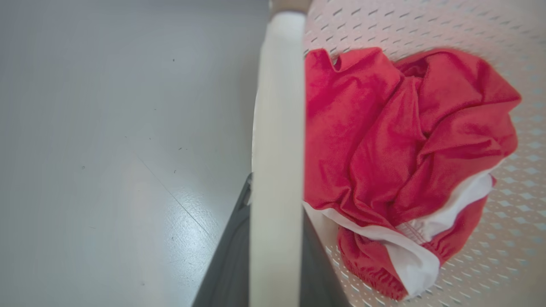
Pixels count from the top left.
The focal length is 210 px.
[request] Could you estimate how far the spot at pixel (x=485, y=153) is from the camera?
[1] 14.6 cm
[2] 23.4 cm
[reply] 1
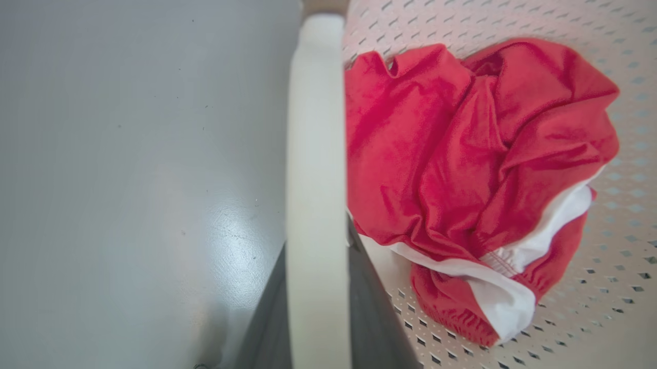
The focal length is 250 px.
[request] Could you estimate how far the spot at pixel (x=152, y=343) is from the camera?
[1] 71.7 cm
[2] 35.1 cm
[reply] 2
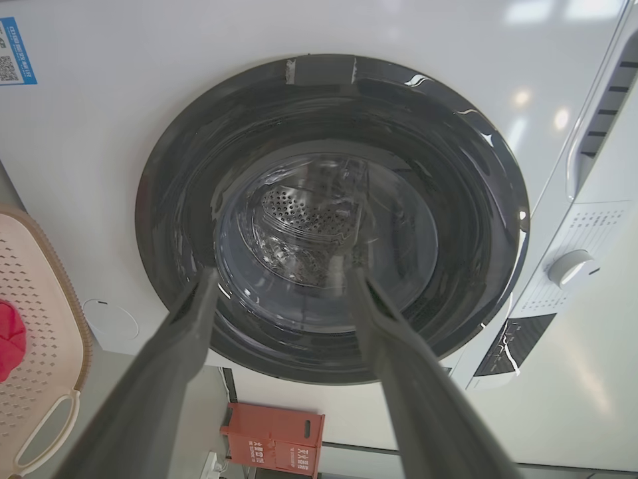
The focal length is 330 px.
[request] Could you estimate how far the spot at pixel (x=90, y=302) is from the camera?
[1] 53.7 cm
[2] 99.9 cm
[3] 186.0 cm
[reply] 1
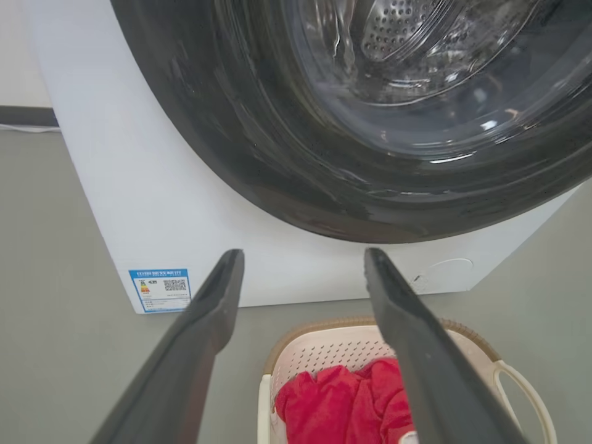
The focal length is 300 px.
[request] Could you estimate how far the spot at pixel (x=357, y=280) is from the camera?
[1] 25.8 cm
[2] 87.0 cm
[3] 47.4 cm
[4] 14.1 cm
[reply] 3
